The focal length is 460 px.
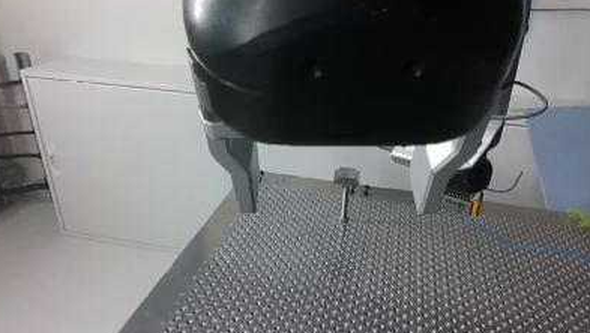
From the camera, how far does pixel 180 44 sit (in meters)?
1.71

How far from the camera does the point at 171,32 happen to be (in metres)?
1.70

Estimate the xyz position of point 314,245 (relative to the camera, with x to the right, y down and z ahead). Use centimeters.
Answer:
(3.5, 14.0, 80.5)

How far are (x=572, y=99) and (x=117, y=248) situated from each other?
5.748ft

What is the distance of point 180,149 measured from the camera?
5.398 feet

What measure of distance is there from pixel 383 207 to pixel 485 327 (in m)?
0.34

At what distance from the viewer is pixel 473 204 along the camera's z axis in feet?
2.17

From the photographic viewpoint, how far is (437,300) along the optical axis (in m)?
0.68

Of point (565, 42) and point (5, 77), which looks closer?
point (565, 42)

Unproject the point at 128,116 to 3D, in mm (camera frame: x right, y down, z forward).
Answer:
(-587, -177, 1631)

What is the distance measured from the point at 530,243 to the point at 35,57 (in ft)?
6.28

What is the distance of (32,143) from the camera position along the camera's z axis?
6.862ft

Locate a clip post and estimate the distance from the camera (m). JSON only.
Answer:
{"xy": [346, 188], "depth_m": 0.839}

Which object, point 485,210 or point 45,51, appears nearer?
point 485,210

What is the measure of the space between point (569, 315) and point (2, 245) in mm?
2058

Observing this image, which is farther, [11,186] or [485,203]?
[11,186]

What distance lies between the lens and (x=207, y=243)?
2.621 ft

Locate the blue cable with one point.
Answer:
[536, 248]

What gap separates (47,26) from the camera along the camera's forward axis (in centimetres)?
180.9
